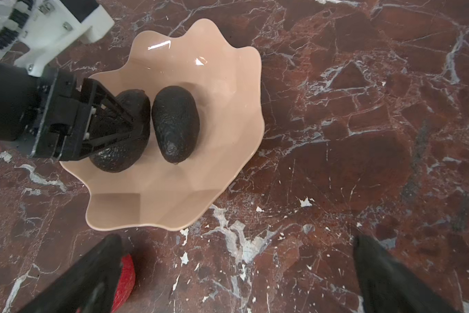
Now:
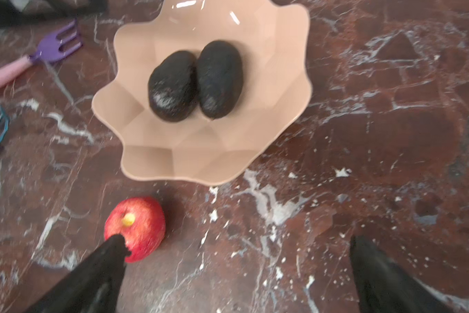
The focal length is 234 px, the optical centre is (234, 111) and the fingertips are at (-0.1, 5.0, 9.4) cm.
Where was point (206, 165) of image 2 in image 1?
[170, 209]
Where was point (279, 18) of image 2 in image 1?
[237, 59]
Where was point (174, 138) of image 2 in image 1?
[143, 182]
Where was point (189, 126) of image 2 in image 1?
[158, 168]
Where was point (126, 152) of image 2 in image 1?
[92, 202]
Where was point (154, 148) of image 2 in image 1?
[122, 194]
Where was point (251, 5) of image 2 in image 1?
[212, 47]
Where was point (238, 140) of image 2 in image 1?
[203, 179]
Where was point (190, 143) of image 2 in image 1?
[158, 186]
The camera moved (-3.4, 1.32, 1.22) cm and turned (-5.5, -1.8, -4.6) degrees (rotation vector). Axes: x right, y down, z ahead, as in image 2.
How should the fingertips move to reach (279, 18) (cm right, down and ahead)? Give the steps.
Match in image 1: (237, 59)
Lens distortion: small
Corrected for the turn = (237, 59) rotated by (5.5, 1.8, 4.6) degrees = (250, 36)
Parallax in x = 250 - 279 = -29 px
Pixels from centre = 250 - 234 = 16 px
Depth = (focal length · move right - pixels from centre · move ahead) / parallax = (234 · (-3.4) - 16 · 1.22) / (-29) = (-795.6 - 19.52) / (-29) = -815.12 / (-29) = 28.1 cm
Right of the camera ≈ 5.4 cm
Down from the camera ≈ -10.4 cm
From the fingertips = (right, down, depth) - fingertips = (5.4, -10.4, 28.1) - (-0.1, 5.0, 9.4) = (5.5, -15.4, 18.7) cm
Between the fingers? no
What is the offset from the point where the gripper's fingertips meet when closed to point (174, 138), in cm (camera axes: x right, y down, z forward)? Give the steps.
Match in image 1: (143, 182)
Lens distortion: small
Corrected for the turn = (143, 182) rotated by (5.5, 1.8, 4.6) degrees = (149, 151)
Parallax in x = 149 - 174 = -25 px
Pixels from centre = 149 - 234 = -85 px
Depth = (focal length · move right - pixels from centre · move ahead) / parallax = (234 · (-3.4) - (-85) · 1.22) / (-25) = (-795.6 - (-103.7)) / (-25) = -691.9 / (-25) = 27.7 cm
Right of the camera = (x - centre x) · depth / focal length = (174 - 234) · 27.7 / 234 = -7.1 cm
Down from the camera = (y - centre y) · depth / focal length = (138 - 111) · 27.7 / 234 = 3.2 cm
From the fingertips = (right, down, depth) - fingertips = (-7.1, 3.2, 27.7) - (-0.1, 5.0, 9.4) = (-7.0, -1.8, 18.3) cm
Between the fingers? no
